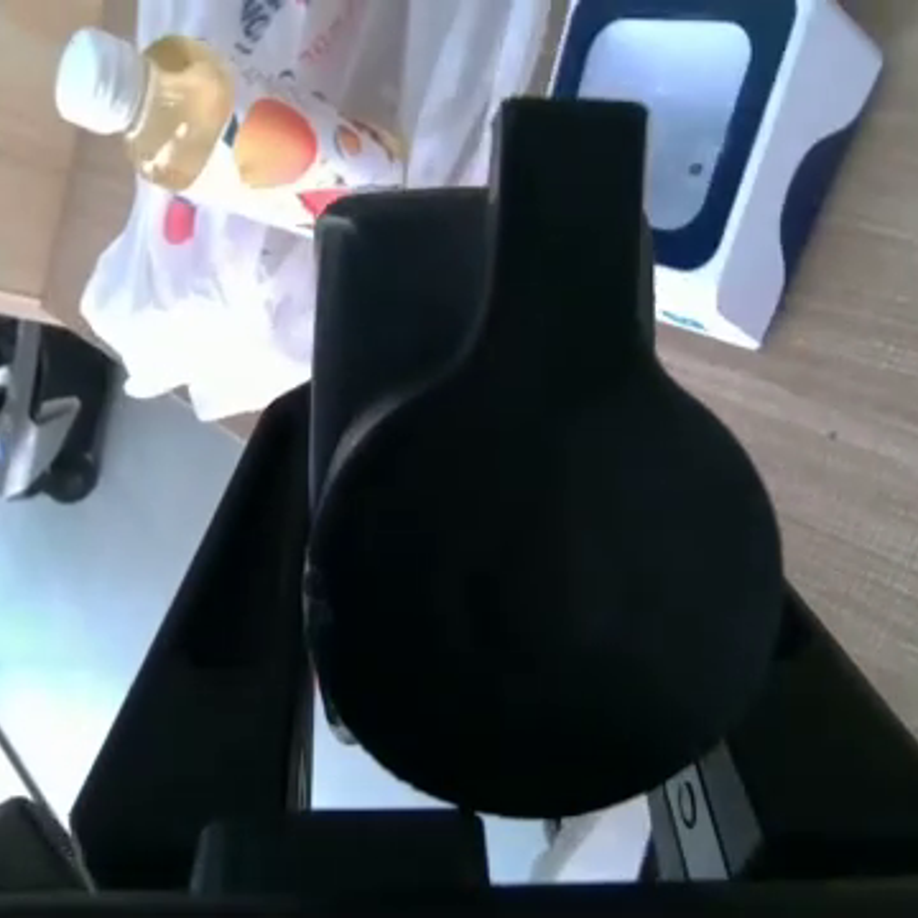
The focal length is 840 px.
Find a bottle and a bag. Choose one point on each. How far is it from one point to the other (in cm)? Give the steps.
Bottle: at (238, 138), depth ~ 37.7 cm
Bag: at (200, 297), depth ~ 42.6 cm
Difference in the image plane ~ 6.8 cm
Depth difference = 42.6 - 37.7 = 4.9 cm
Straight-line distance = sqrt(difference in the image plane**2 + depth difference**2) = sqrt(6.8**2 + 4.9**2) = 8.4 cm
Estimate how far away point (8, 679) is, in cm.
237.8
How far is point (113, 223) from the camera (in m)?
0.685
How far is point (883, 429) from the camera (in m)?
0.278
